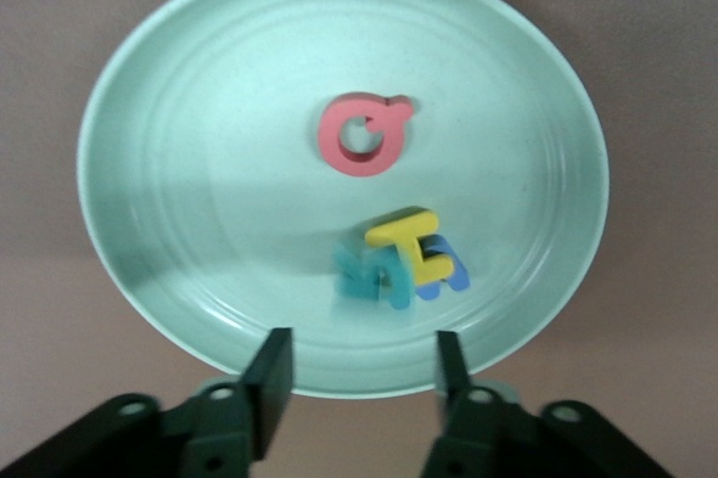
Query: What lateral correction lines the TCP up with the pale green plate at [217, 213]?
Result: Left 6.6 centimeters.
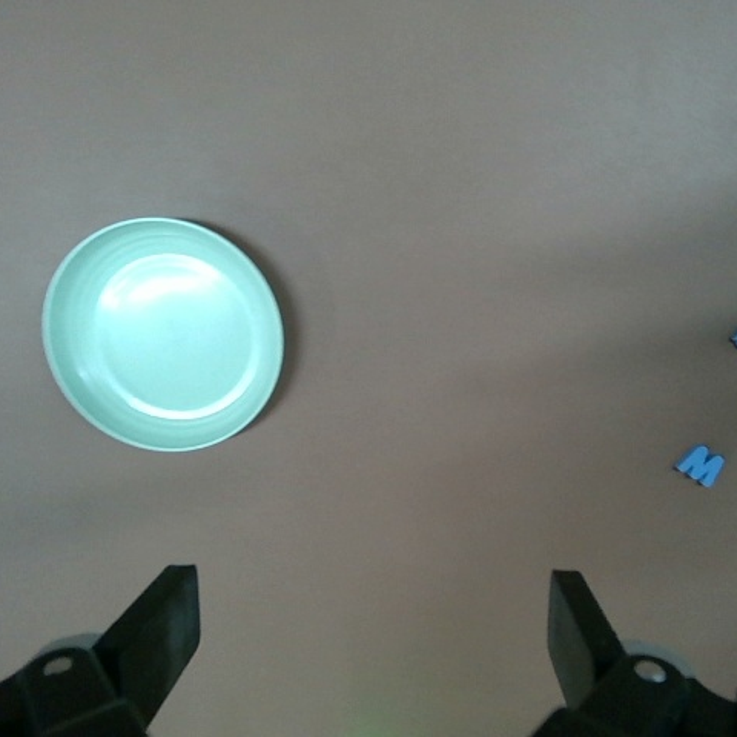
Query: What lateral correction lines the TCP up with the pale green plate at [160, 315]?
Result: Left 21.0 centimeters.
